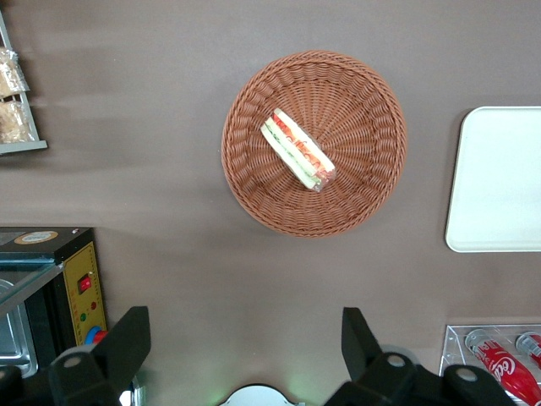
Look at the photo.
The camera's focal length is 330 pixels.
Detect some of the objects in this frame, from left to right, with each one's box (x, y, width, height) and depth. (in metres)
plastic wrapped bread: [0, 102, 36, 42], 0.525 m
black yellow toaster machine: [0, 227, 107, 150], 0.506 m
gray metal rack: [0, 11, 47, 145], 0.522 m
round wicker basket: [221, 51, 186, 187], 0.545 m
plastic wrapped bread: [260, 108, 76, 84], 0.484 m
white rectangular tray: [440, 324, 101, 81], 0.687 m
white rectangular tray: [446, 107, 95, 145], 0.601 m
red cola bottle: [465, 329, 76, 77], 0.557 m

